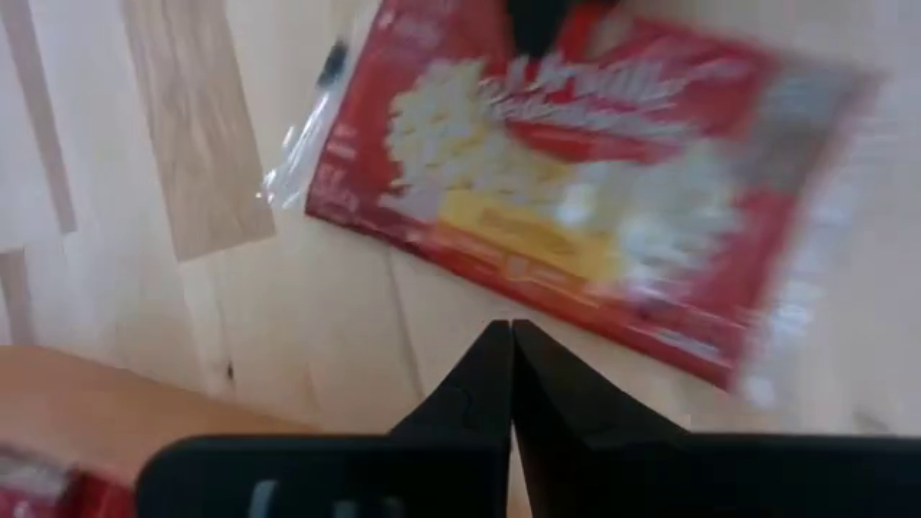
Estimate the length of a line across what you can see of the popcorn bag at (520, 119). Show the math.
Actual span ≈ 19.1 cm
Edge pixels: (339, 45), (810, 237)
Span in pixels = √((810 − 339)² + (237 − 45)²) = 509 px
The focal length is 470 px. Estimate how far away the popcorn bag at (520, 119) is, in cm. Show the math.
Depth = focal length × actual span ÷ span in pixels = 470 × 19.1 ÷ 509 = 17.6 cm
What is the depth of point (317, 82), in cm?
19.2
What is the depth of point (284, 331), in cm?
19.0
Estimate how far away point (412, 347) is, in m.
0.181
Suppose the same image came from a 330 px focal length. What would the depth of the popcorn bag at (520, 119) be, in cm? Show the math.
Depth = focal length × actual span ÷ span in pixels = 330 × 19.1 ÷ 509 = 12.4 cm
